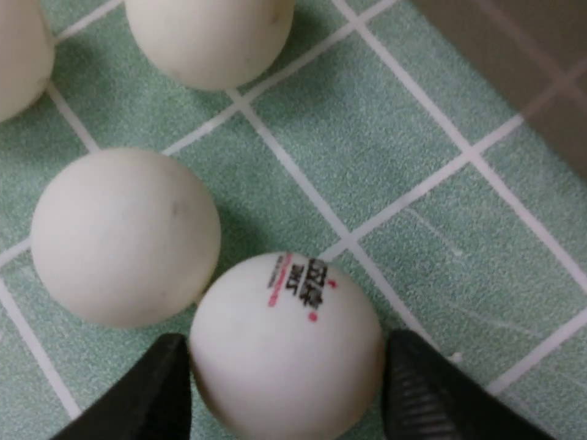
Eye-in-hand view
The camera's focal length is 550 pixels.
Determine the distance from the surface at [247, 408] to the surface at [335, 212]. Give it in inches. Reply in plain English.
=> Taking depth into account, the surface at [247, 408] and the surface at [335, 212] are 2.4 inches apart.
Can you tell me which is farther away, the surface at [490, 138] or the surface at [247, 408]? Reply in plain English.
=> Comparing the surface at [490, 138] with the surface at [247, 408], the object at greater depth is the surface at [490, 138].
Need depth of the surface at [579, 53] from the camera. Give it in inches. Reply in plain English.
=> In this image, the depth of the surface at [579, 53] is roughly 5.9 inches.
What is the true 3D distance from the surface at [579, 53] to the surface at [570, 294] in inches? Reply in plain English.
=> The segment joining the surface at [579, 53] and the surface at [570, 294] has a length of 2.5 inches.
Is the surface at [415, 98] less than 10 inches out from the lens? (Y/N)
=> Y
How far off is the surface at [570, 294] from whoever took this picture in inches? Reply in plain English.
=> From where the picture was taken, the surface at [570, 294] is about 5.5 inches away.
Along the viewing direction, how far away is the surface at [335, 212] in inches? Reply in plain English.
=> In camera coordinates, the surface at [335, 212] has a depth of 5.6 inches.
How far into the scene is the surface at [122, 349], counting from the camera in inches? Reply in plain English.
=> The camera sees the surface at [122, 349] at a depth of 5.3 inches.
